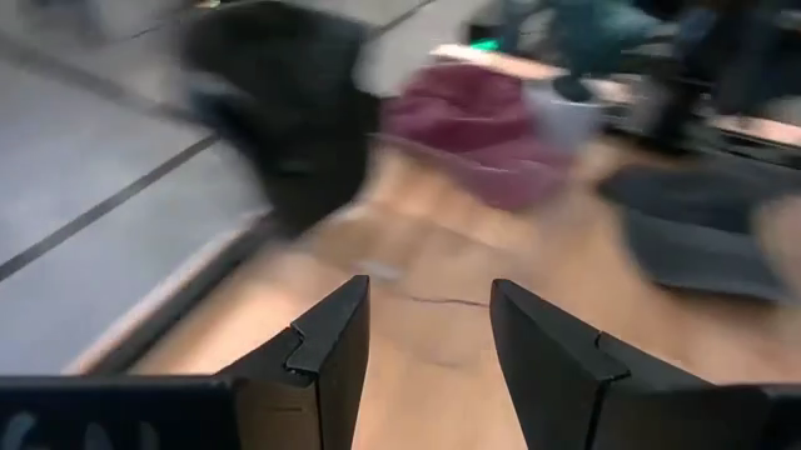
Picture the gripper moving 26 inches forward the way it points: would its fingertips end up past the dark hat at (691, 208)?
[A] No [B] Yes
B
Is the gripper located left or right of the dark hat in the camera view?
[A] left [B] right
A
Which side of the jaws is the stitched brim on in the picture, left or right?
[A] left [B] right
B
